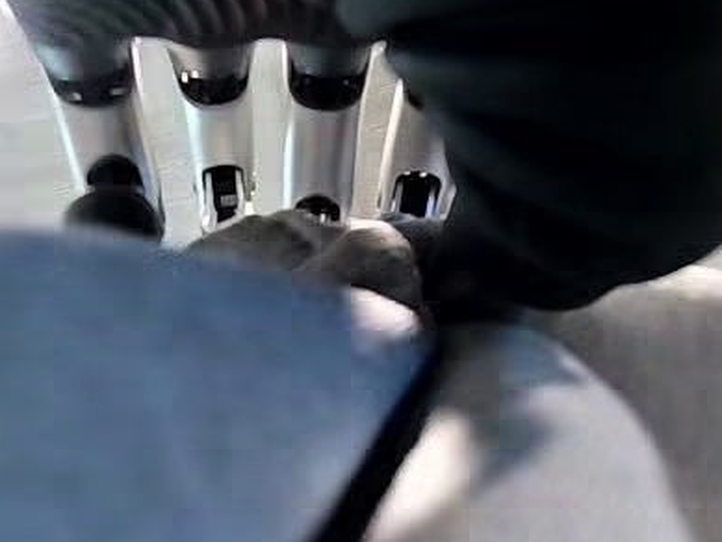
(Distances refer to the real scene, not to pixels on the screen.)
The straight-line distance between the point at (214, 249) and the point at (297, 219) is 1.6 cm.
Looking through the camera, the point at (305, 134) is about 13.8 cm away.
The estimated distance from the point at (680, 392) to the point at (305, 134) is 9.2 cm.
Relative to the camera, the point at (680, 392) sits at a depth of 9.0 cm.
